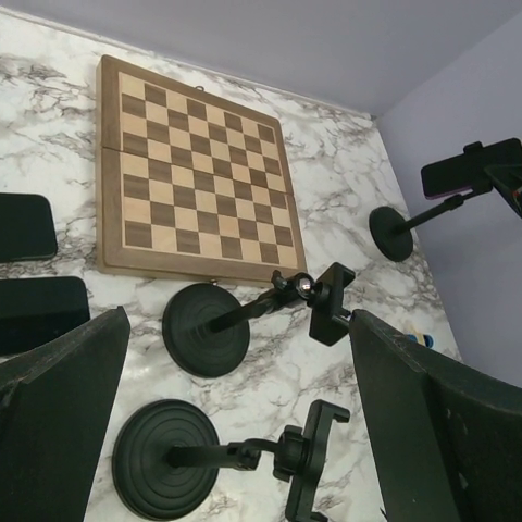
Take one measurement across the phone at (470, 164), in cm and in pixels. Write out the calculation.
Actual size ≈ 5.8 cm
Edge pixels: (464, 150), (479, 183)
Size in pixels = √((479 − 464)² + (183 − 150)²) = 36 px
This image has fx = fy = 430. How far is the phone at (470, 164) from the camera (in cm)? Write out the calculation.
Distance from the camera = focal length × actual size ÷ size in pixels = 430 × 5.8 ÷ 36 = 69.3 cm
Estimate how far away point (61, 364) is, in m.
0.10
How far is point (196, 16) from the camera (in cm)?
59.2
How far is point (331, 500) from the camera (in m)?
0.53
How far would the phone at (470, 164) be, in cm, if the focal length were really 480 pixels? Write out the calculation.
Distance from the camera = focal length × actual size ÷ size in pixels = 480 × 5.8 ÷ 36 = 77.3 cm
